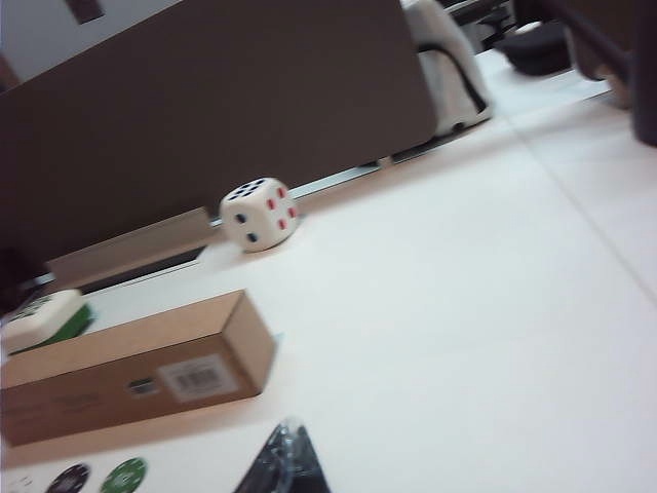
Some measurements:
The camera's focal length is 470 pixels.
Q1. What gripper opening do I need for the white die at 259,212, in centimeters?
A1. 11.2

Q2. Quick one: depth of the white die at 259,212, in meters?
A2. 0.631

